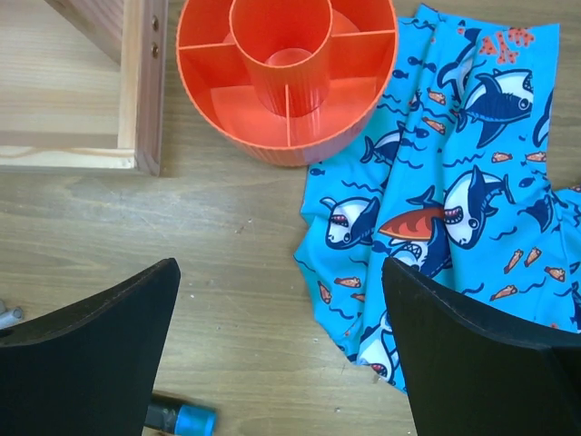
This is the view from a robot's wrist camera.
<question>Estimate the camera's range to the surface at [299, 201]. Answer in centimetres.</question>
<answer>Approx. 33 centimetres</answer>
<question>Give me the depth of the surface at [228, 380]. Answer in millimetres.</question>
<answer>Approx. 332 millimetres</answer>
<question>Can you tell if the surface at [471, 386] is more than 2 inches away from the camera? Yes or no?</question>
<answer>Yes</answer>
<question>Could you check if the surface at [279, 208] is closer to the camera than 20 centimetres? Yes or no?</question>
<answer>No</answer>
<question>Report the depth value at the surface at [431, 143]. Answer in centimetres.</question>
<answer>Approx. 31 centimetres</answer>
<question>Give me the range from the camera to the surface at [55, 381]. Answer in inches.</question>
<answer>Approx. 3 inches</answer>
